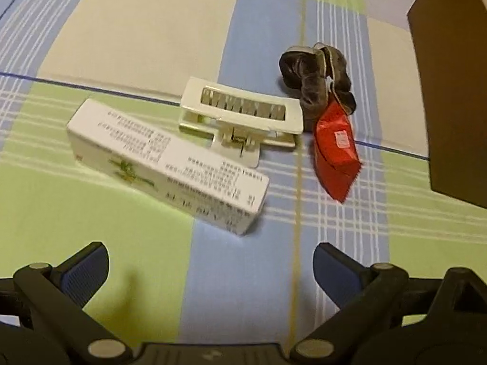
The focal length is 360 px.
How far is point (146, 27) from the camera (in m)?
0.29
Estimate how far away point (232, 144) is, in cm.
24.5
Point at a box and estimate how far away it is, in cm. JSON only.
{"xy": [185, 175], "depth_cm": 20.0}
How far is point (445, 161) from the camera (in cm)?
25.3
